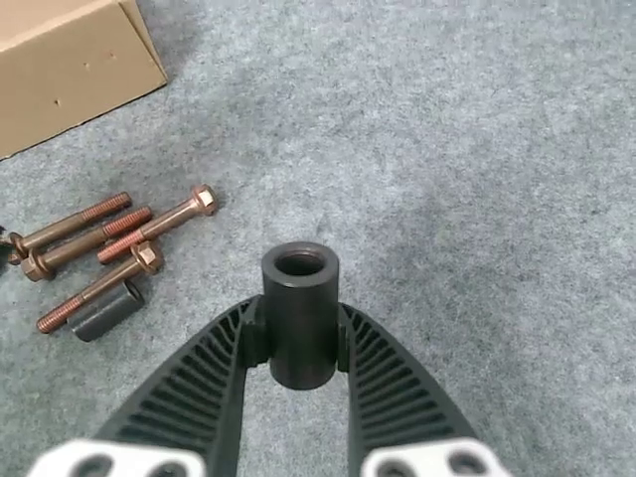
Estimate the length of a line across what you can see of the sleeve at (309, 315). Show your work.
Real span ≈ 2.0 cm
Edge pixels: (263, 314), (337, 317)
Span in pixels = sqrt((337 - 263)^2 + (317 - 314)^2) = 74 px
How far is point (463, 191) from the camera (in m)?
0.254
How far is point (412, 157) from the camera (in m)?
0.267
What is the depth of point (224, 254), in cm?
25.5
